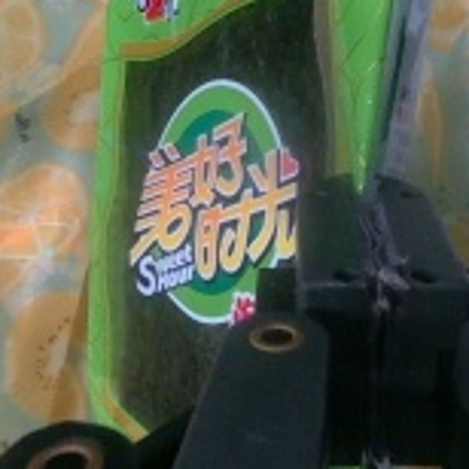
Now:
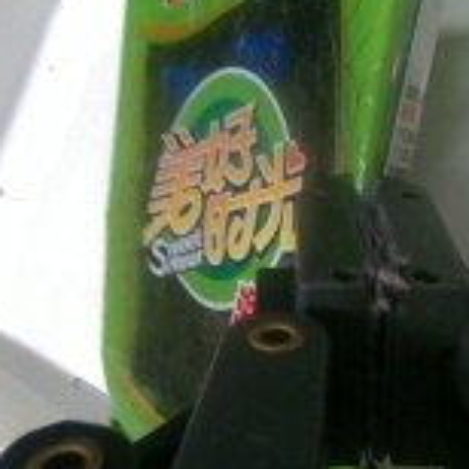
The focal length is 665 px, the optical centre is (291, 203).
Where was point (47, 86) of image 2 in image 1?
out of view
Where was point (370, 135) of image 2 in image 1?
moved
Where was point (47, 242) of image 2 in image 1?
out of view
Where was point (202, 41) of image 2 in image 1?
moved
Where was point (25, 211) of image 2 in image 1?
out of view
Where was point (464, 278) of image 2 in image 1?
on the gripper
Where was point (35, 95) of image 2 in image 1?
out of view
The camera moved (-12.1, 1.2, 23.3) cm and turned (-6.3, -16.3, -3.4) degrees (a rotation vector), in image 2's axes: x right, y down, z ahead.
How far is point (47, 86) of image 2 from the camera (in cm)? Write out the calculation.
Match in image 1: out of view, so can't triangulate
Estimated depth ≈ 31.3 cm
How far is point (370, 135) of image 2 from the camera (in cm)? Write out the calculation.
Match in image 1: it moved, so can't triangulate
Estimated depth ≈ 10.5 cm
